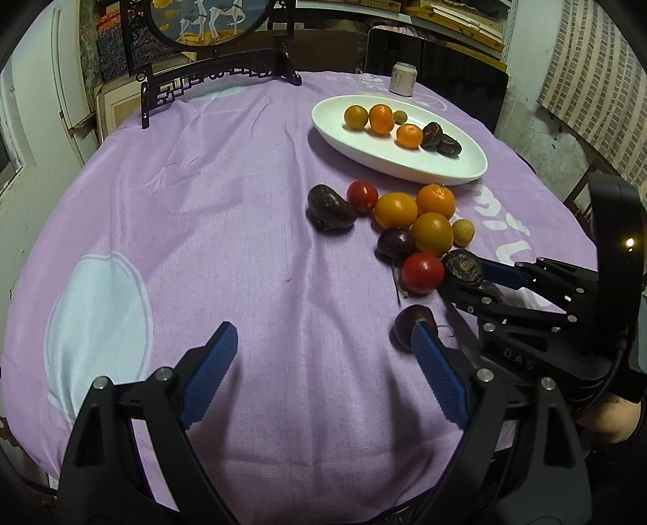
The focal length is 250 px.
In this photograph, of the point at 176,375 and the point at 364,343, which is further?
the point at 364,343

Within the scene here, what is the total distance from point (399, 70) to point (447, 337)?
0.624 m

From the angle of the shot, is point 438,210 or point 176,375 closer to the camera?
point 176,375

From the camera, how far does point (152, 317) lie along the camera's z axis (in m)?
0.141

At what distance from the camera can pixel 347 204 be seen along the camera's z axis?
0.197 meters

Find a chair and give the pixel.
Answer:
(582, 194)

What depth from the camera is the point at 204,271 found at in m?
0.171

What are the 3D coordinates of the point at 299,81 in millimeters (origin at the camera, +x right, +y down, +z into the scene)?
(-59, -432, 502)

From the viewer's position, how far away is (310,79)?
53.6 centimetres

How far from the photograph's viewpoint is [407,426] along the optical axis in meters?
0.114

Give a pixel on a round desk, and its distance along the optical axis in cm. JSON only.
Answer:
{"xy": [201, 201], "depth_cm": 21.7}

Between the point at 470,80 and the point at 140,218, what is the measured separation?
1.764m

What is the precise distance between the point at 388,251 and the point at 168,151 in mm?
322

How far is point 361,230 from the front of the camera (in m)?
0.214

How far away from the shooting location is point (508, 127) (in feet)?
3.837

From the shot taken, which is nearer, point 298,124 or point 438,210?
point 438,210

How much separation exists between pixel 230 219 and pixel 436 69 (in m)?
2.350

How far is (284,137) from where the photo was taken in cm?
30.8

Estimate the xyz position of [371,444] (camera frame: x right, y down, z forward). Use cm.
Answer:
(2.6, 10.4, 10.6)
